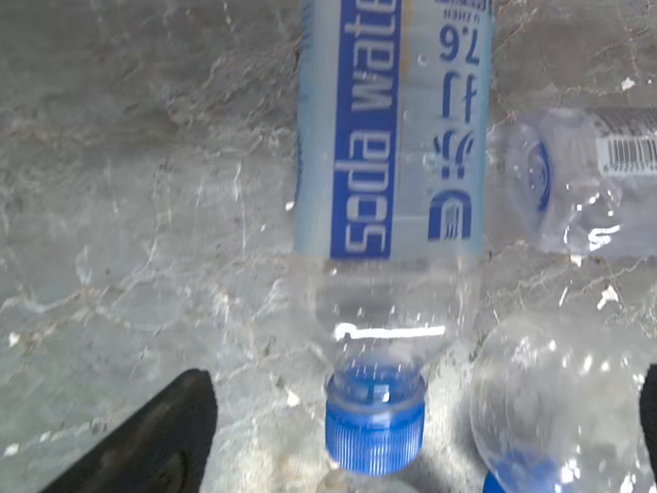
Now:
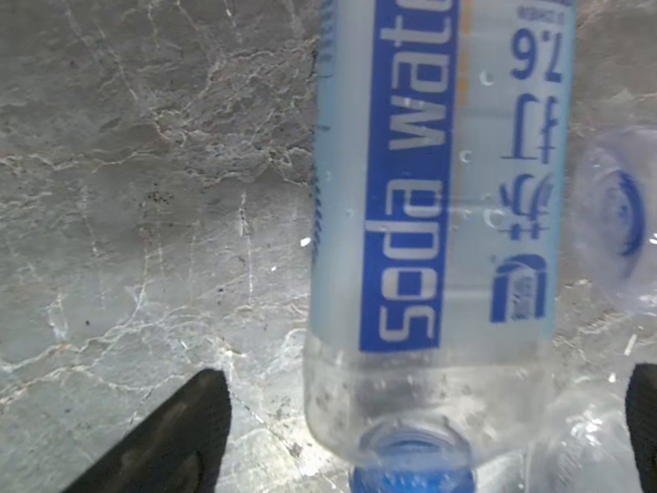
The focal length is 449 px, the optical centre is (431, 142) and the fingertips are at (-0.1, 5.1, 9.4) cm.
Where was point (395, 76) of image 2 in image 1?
[355, 57]
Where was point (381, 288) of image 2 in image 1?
[346, 211]
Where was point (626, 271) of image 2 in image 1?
[542, 218]
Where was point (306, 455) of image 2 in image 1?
[289, 388]
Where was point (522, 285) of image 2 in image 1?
[452, 213]
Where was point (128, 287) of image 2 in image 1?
[142, 242]
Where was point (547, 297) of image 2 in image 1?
[472, 224]
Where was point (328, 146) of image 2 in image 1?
[307, 110]
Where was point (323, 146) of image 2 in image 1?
[303, 114]
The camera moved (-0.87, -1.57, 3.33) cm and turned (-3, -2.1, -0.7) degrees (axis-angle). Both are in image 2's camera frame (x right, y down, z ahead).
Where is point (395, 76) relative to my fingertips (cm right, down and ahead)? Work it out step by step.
Match in image 1: (355, 57)
Lens distortion: small, but non-square pixels can throw off triangulation
Depth by eye ≈ 8.6 cm
Right of the camera = (x - centre x) · depth / focal length = (395 - 431) · 8.6 / 449 = -0.7 cm
Down from the camera = (y - centre y) · depth / focal length = (76 - 142) · 8.6 / 449 = -1.3 cm
From the fingertips = (right, down, depth) - fingertips = (-0.7, -1.3, 8.6) - (-0.1, 5.1, 9.4) = (-0.6, -6.4, -0.8) cm
Between the fingers? no
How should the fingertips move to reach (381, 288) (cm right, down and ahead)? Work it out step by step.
Match in image 1: (346, 211)
Lens distortion: small
Without the rotation = (346, 211) rotated by (3, 2.1, 0.7) degrees = (363, 186)
Parallax in y = 186 - 288 = -102 px
Pixels from centre = 186 - 142 = 44 px
Depth = (focal length · move down - pixels from centre · move ahead) / parallax = (449 · (-1.57) - 44 · 3.33) / (-102) = (-704.93 - 146.52) / (-102) = -851.45 / (-102) = 8.3 cm
Right of the camera ≈ -0.9 cm
Down from the camera ≈ 2.5 cm
From the fingertips = (right, down, depth) - fingertips = (-0.9, 2.5, 8.3) - (-0.1, 5.1, 9.4) = (-0.8, -2.6, -1.1) cm
Between the fingers? no
